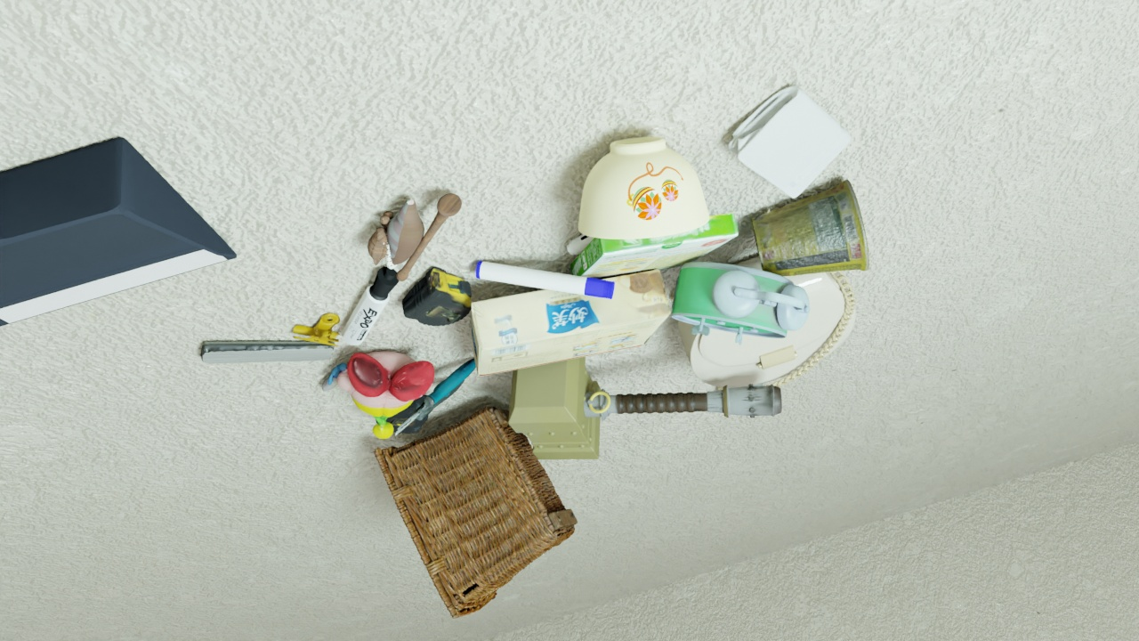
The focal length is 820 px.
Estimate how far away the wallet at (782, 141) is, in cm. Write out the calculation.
Opposite edges: (820, 106), (756, 174)
Physical size: about 8.8 cm
Size in pixels = sqrt((820 - 756)^2 + (174 - 106)^2) = 93 px
Depth = focal length * physical size / size in pixels = 820 * 8.8 / 93 = 77.6 cm
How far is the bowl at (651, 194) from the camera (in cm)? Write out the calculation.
Opposite edges: (579, 212), (709, 212)
Physical size: about 11.5 cm
Size in pixels = 709 - 579 = 130 px
Depth = focal length * physical size / size in pixels = 820 * 11.5 / 130 = 72.5 cm
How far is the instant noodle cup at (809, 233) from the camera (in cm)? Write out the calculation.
Opposite edges: (752, 227), (863, 227)
Physical size: about 11.9 cm
Size in pixels = 863 - 752 = 111 px
Depth = focal length * physical size / size in pixels = 820 * 11.9 / 111 = 87.9 cm
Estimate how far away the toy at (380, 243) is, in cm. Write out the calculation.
Opposite edges: (459, 196), (396, 276)
Physical size: about 9.3 cm
Size in pixels = sqrt((459 - 396)^2 + (276 - 196)^2) = 102 px
Depth = focal length * physical size / size in pixels = 820 * 9.3 / 102 = 74.8 cm
